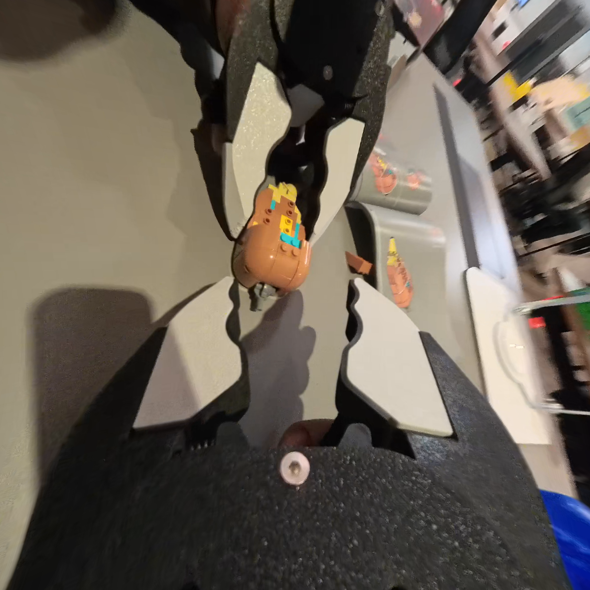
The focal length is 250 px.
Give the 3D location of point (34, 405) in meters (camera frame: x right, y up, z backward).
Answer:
(-0.109, -0.046, -0.104)

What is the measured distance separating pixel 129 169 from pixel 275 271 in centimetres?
11.0

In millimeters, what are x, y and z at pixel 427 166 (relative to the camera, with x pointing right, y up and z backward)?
(211, 205, -395)

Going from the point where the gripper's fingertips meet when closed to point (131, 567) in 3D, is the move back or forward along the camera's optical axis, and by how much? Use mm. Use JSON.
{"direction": "back", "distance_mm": 106}

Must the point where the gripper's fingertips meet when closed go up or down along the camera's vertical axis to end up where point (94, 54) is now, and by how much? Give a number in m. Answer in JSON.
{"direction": "up", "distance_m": 0.149}

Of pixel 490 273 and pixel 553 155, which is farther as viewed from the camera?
pixel 553 155

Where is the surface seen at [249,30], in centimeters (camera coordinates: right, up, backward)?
(-2.2, 12.8, -12.0)

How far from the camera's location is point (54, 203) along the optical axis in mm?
128

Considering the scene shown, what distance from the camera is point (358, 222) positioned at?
10.16 inches

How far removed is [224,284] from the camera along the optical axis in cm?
11.7

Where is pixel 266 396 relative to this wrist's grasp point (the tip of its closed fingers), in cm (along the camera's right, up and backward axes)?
(-1.8, -7.2, -1.2)

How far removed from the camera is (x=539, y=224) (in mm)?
3127

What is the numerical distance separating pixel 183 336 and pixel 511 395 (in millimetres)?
410

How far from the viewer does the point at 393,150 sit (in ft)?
1.11

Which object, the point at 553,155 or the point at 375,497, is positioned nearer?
the point at 375,497

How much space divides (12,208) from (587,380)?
6.172ft

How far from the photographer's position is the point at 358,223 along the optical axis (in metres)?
0.26

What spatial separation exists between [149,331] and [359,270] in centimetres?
16.9

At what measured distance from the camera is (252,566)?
0.126 feet

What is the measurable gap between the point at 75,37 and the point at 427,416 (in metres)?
0.28

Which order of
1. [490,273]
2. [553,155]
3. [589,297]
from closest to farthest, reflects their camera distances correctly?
[589,297], [490,273], [553,155]

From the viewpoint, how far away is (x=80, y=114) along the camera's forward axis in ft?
0.48

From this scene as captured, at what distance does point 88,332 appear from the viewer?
12.0 centimetres

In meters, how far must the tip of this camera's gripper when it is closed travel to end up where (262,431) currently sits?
0.09

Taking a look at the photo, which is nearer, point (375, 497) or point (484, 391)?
point (375, 497)

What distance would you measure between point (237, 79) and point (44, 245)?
0.13 meters

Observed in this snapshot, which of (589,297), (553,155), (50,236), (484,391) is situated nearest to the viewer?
(50,236)
